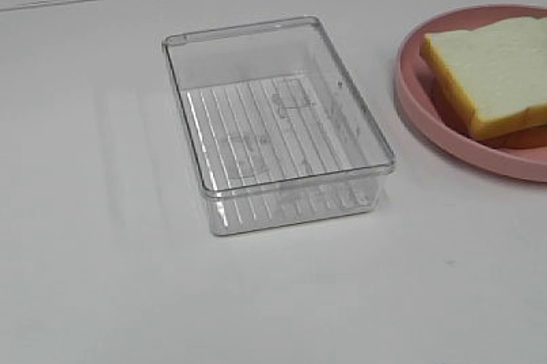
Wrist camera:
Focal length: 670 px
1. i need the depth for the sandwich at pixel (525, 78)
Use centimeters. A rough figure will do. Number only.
50
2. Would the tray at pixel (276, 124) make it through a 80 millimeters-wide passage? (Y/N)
N.
